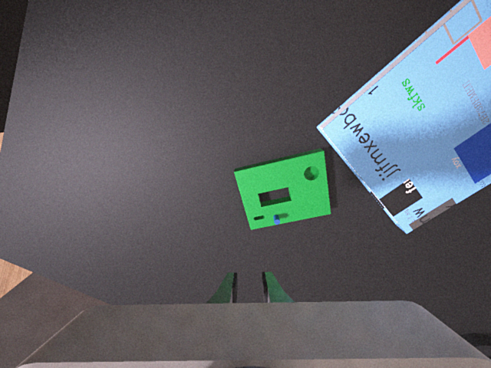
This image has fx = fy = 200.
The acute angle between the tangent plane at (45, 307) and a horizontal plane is 90 deg.
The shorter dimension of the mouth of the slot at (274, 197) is 1.7 cm.
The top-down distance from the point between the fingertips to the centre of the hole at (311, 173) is 7.3 cm.
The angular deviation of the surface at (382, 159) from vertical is 90 deg.
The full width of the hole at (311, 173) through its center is 1.6 cm.
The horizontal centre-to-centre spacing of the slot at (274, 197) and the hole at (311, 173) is 4.5 cm.
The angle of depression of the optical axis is 67 deg.
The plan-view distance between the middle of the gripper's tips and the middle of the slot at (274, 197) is 2.8 cm.
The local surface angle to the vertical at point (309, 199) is 90 deg.
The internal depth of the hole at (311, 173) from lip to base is 0.9 cm.
